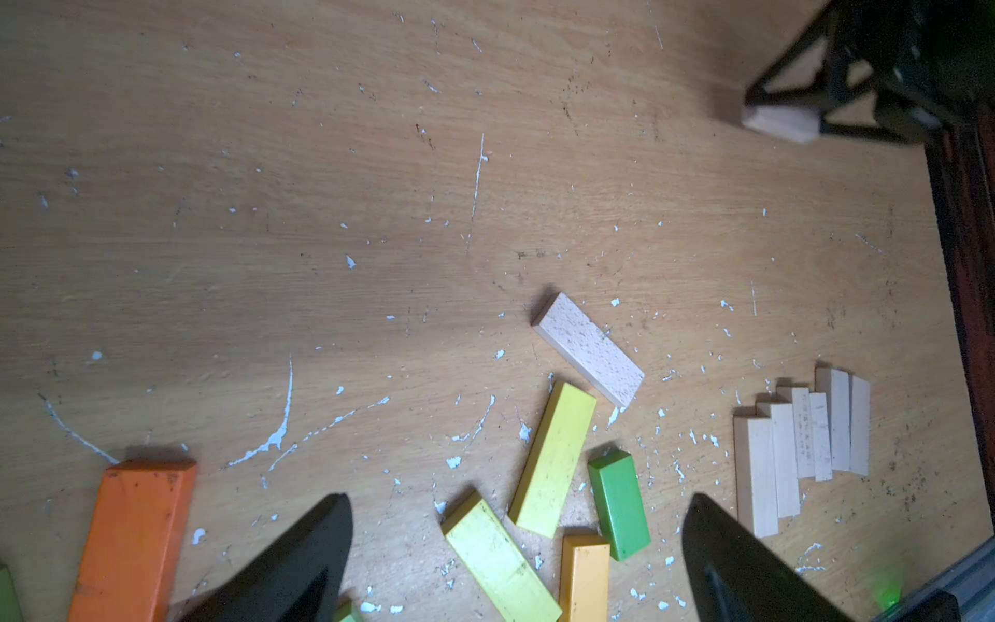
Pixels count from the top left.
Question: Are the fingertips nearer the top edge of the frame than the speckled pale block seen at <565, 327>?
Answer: No.

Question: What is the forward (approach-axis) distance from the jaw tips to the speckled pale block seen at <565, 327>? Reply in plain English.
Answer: Along the gripper's pointing direction, the speckled pale block seen at <565, 327> lies ahead of the fingertips by 150mm.

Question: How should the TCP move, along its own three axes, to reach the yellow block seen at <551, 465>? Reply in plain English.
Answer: In the end effector's own frame, reaching the yellow block seen at <551, 465> takes a move of 28mm to the right, 97mm down and 100mm forward.

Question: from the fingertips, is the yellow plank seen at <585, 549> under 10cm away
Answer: No.

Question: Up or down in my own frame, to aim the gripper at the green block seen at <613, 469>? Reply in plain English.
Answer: In the tool frame, pointing straight at the green block seen at <613, 469> requires the gripper to move down.

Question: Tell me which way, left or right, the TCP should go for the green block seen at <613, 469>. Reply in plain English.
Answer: Relative to the gripper, the green block seen at <613, 469> is on the right.

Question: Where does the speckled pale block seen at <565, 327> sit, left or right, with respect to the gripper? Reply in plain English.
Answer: To center on the speckled pale block seen at <565, 327>, the arm must translate right.

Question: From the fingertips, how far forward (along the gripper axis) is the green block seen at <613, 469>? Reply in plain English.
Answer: Along the tool axis, the green block seen at <613, 469> sits beyond the tool tip by 109mm.

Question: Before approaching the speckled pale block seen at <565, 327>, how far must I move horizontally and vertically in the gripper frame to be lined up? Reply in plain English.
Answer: Aligning the claw with the speckled pale block seen at <565, 327> in the gripper's own frame takes 40mm to the right and 29mm down.

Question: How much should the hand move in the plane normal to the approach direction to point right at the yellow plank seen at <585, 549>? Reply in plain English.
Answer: The alignment correction needed for the yellow plank seen at <585, 549> in gripper coordinates is 51mm to the right and 144mm down.

